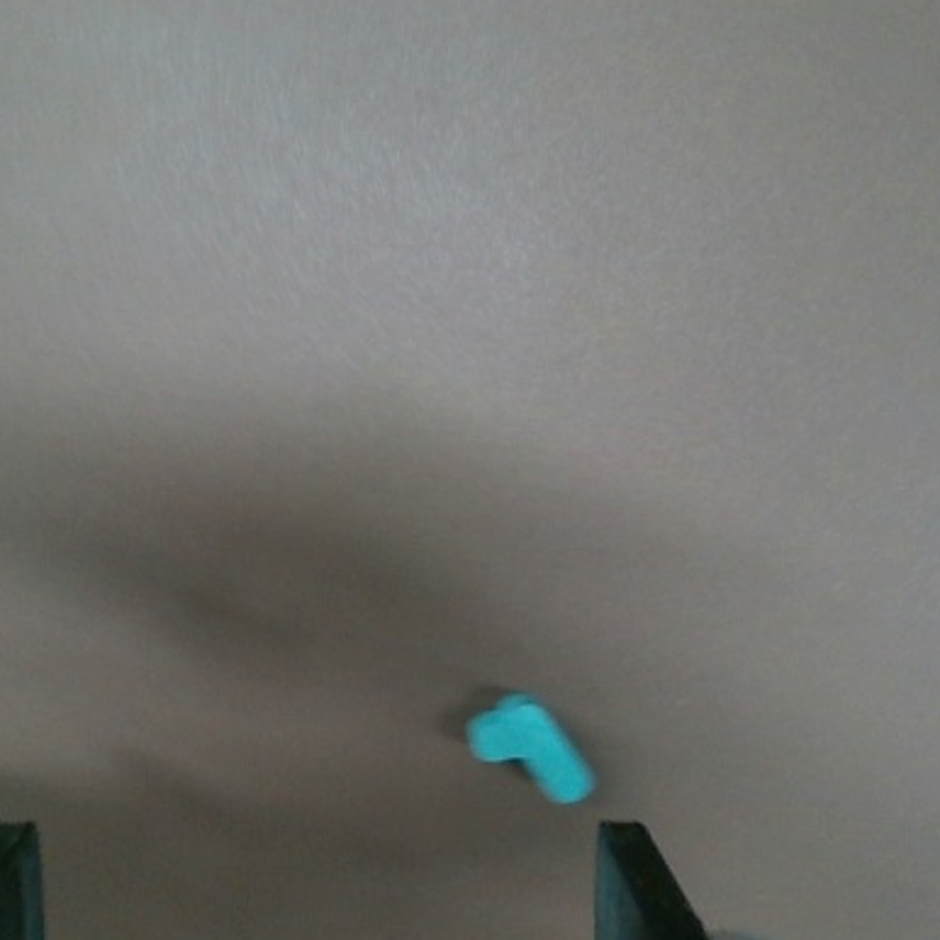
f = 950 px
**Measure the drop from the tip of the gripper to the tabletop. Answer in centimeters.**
4.1cm

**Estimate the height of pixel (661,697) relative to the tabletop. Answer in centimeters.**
0.0cm

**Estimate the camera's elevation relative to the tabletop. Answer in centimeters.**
19.4cm

